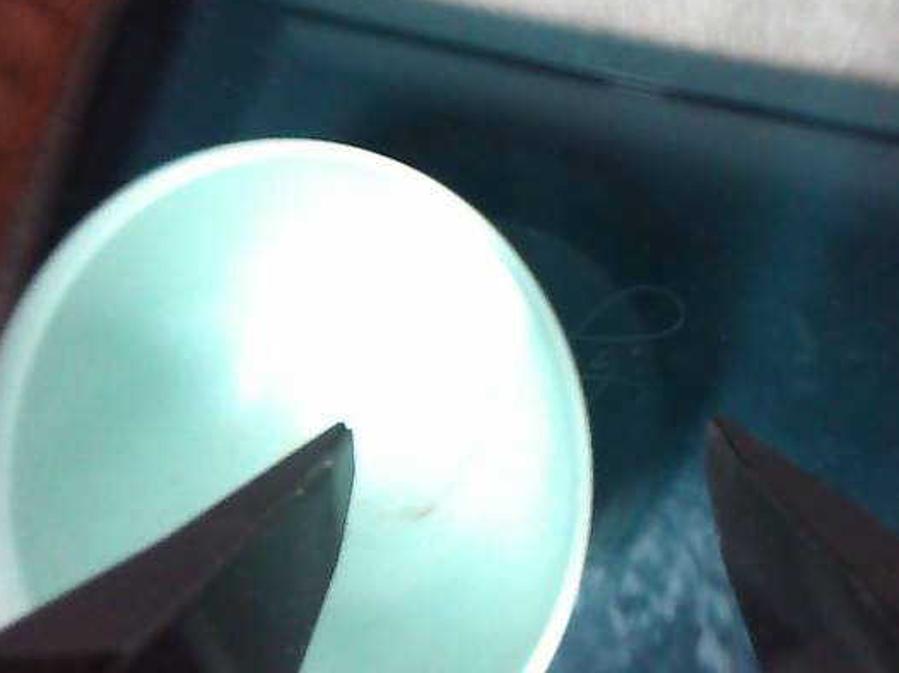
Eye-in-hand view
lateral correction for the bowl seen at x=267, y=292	left
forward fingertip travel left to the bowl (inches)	3
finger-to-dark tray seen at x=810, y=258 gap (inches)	3
